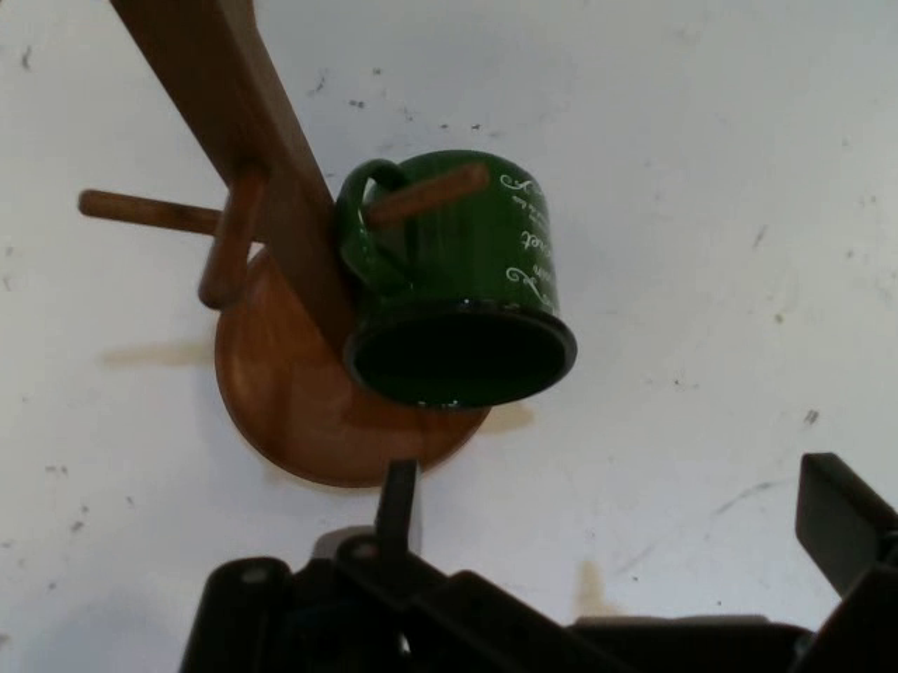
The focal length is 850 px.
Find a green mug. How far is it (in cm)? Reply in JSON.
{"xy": [459, 330], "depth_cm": 36.1}
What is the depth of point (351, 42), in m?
0.518
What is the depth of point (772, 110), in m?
0.471
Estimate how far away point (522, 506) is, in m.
0.408
